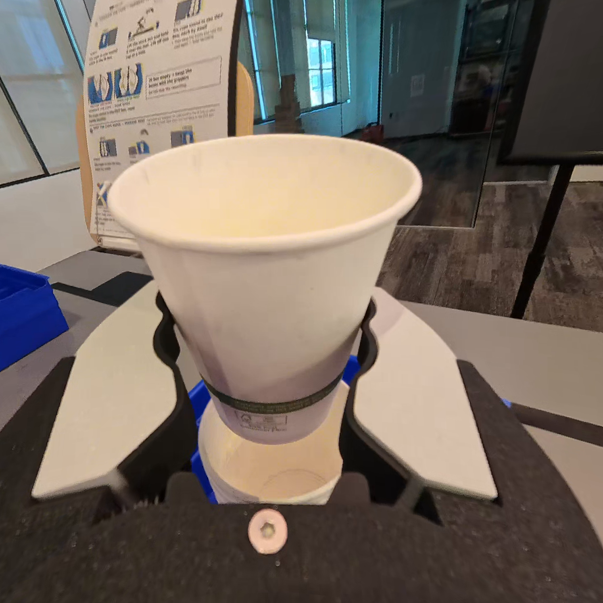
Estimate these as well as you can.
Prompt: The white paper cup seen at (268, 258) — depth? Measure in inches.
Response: Roughly 2.7 in

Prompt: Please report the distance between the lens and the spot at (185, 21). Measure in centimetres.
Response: Roughly 37.7 cm

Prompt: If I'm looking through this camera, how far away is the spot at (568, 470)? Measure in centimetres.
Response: Roughly 28.7 cm

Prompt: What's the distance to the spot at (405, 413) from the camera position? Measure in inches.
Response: Roughly 2.9 in

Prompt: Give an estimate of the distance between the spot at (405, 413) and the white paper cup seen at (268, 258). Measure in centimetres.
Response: Roughly 4.6 cm

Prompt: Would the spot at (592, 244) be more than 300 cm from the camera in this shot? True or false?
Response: False

